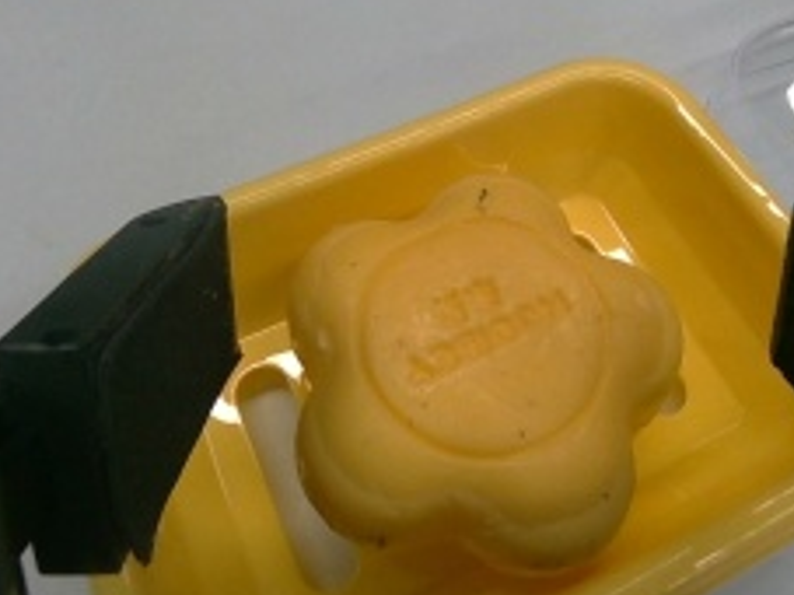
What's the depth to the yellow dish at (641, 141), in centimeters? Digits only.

15.8

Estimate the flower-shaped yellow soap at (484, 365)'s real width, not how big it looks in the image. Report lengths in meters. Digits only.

0.058

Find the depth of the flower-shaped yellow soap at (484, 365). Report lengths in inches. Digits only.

4.4

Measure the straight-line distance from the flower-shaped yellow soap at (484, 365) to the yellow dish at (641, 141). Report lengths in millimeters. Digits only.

69

